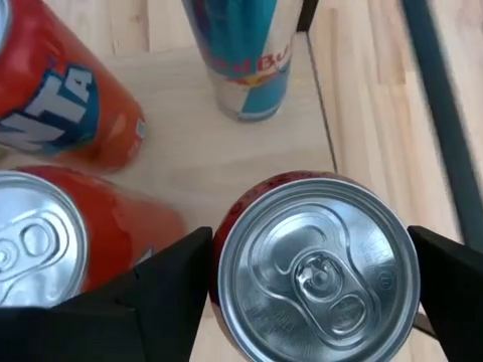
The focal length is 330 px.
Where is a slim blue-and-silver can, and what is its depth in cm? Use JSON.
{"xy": [244, 29], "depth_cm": 13.5}
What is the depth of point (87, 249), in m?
0.105
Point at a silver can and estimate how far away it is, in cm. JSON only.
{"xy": [316, 298], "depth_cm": 8.5}
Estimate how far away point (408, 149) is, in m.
0.292
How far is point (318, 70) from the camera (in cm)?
29.9
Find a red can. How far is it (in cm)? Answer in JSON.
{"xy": [49, 106], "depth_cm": 13.6}
